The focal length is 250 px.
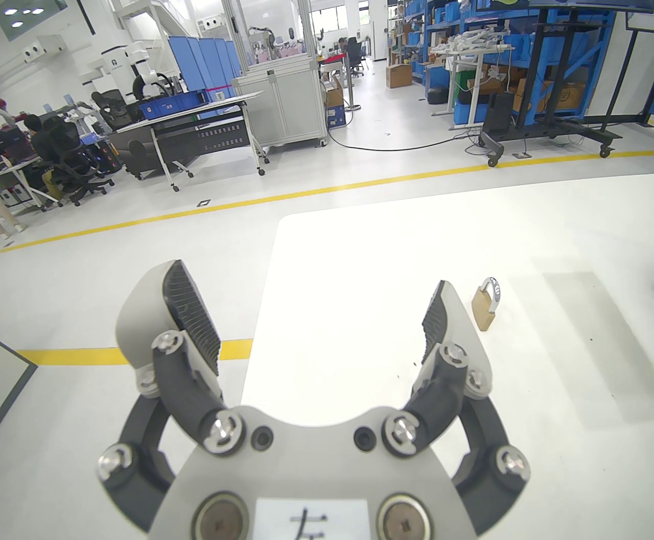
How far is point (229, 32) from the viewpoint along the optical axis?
2.233m

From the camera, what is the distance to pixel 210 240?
5.975ft

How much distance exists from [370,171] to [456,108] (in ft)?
4.955

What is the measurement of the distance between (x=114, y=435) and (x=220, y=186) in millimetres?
2228

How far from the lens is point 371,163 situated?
2.335 metres

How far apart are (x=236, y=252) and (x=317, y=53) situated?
93.07 inches

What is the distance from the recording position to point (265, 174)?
256.0 centimetres

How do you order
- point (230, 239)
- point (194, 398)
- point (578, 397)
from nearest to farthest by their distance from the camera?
point (194, 398) < point (578, 397) < point (230, 239)

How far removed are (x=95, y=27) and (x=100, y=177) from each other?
300.4cm

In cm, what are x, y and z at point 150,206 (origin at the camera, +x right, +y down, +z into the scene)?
(-174.2, -66.3, 247.5)

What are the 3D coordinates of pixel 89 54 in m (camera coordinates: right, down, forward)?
(-4.062, -3.820, 3.799)

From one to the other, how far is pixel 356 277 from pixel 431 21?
5872mm

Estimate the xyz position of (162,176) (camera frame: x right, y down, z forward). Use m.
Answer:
(-2.043, -1.231, 3.119)

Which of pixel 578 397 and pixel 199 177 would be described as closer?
pixel 578 397

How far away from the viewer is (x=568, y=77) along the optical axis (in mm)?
1923

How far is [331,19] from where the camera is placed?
5137 millimetres

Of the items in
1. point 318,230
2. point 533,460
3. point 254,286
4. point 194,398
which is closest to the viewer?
point 194,398

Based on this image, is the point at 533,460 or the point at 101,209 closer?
the point at 533,460

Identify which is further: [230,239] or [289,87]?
[289,87]

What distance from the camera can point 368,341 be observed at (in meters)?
0.308

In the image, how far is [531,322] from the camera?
0.285m

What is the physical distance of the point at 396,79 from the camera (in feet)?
15.668

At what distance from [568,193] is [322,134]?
285.8 cm
